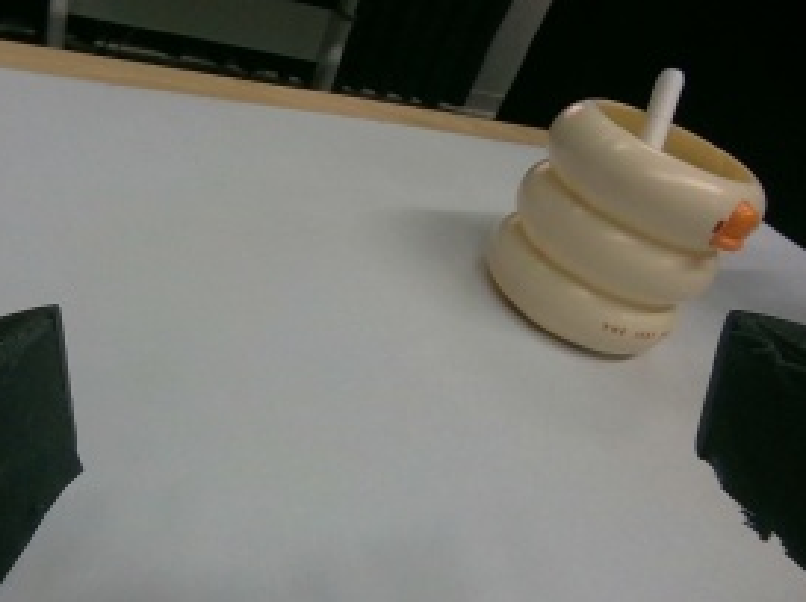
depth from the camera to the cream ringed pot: 11.1 in
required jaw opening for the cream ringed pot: 3.9 in
